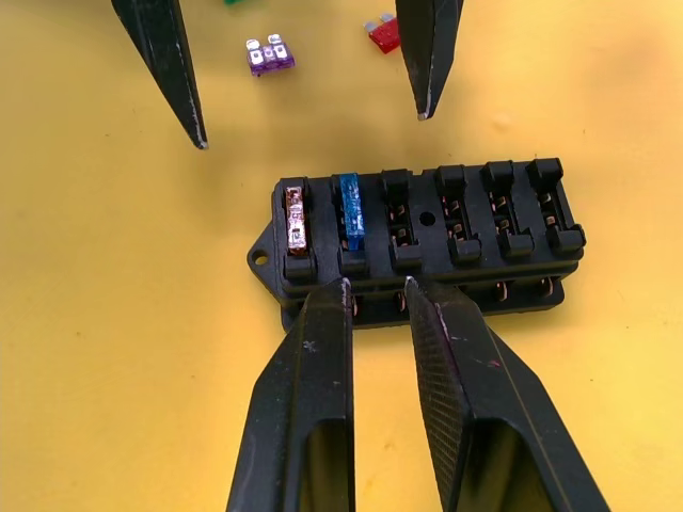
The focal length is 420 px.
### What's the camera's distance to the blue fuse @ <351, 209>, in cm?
approximately 12.5 cm

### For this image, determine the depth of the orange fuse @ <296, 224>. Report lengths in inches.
approximately 4.8 in

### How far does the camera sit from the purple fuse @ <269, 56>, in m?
approximately 0.177 m

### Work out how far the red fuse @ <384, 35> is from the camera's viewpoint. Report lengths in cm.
approximately 18.6 cm

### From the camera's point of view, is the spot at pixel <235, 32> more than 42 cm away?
no

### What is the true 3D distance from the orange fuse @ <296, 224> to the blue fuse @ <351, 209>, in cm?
approximately 1.7 cm

